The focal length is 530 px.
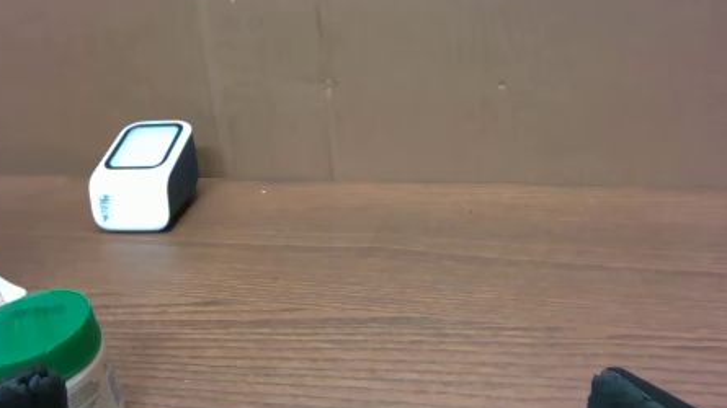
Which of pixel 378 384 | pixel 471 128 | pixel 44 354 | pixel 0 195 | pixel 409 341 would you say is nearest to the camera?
pixel 44 354

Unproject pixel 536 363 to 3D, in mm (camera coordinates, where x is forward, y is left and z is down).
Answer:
(360, -115, 106)

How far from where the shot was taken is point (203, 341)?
0.394m

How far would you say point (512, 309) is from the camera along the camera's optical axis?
0.413 meters

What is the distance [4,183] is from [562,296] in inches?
28.72

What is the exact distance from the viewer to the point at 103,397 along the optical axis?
29.8 cm

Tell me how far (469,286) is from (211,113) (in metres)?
0.395

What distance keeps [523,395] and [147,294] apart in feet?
1.031

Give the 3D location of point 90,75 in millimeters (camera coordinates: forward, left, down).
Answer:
(672, 358, -168)

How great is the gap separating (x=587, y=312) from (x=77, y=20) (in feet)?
2.149

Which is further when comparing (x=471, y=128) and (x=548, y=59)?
(x=471, y=128)

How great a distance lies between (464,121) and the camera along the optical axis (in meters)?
0.597

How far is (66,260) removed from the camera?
515 mm

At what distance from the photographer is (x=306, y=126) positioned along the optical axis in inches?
25.11

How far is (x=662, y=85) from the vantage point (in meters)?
0.542

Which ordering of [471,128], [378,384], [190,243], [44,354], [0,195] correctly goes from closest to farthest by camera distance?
[44,354] → [378,384] → [190,243] → [471,128] → [0,195]

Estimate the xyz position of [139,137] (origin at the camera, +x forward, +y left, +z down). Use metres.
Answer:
(0.590, 0.255, -0.075)

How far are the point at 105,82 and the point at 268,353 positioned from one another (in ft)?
1.564

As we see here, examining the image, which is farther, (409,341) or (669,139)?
(669,139)

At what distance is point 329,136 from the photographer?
2.089 ft

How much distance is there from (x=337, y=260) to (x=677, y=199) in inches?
14.22

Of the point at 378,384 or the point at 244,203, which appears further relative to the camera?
the point at 244,203

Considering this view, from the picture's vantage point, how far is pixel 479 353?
0.370 m
